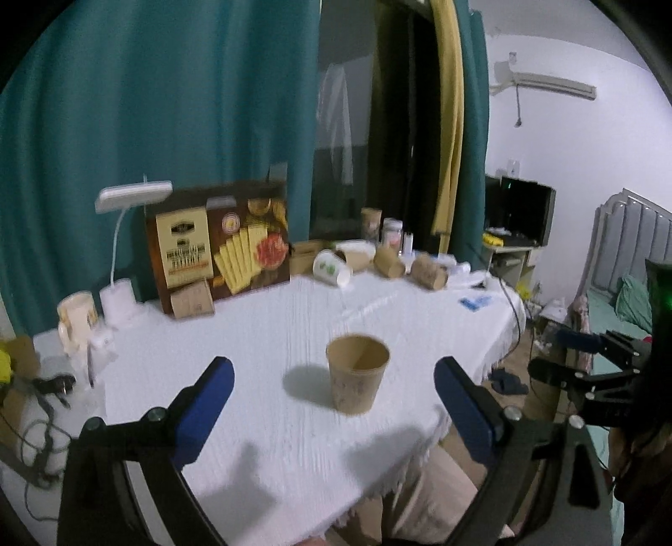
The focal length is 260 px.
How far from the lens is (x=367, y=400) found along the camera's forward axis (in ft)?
0.931

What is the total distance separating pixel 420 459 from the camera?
0.312 metres

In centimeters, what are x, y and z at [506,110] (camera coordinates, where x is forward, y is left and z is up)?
(145.7, -151.2, 152.7)

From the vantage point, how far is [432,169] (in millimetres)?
1143

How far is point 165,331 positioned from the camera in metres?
0.427

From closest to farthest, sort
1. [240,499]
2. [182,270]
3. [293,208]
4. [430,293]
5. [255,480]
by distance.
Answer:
[240,499], [255,480], [182,270], [430,293], [293,208]

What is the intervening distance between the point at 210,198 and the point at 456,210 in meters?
1.134

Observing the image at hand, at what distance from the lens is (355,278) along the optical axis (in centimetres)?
69.3

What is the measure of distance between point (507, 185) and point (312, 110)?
5.705 feet

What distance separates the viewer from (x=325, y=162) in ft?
4.906

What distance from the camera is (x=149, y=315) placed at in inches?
18.45

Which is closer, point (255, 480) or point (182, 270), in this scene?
point (255, 480)

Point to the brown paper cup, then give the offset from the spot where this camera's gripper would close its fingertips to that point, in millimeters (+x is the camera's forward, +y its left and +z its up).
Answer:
[357, 381], offset (130, -26, -66)

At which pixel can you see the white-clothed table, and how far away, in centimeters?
(273, 337), 44.5 centimeters

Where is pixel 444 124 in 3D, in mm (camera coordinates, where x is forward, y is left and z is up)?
(954, -524, 757)

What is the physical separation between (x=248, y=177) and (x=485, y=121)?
4.849 feet

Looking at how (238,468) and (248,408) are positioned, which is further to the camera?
(248,408)

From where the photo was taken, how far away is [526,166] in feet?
4.954

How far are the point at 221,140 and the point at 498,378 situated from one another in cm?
171.8
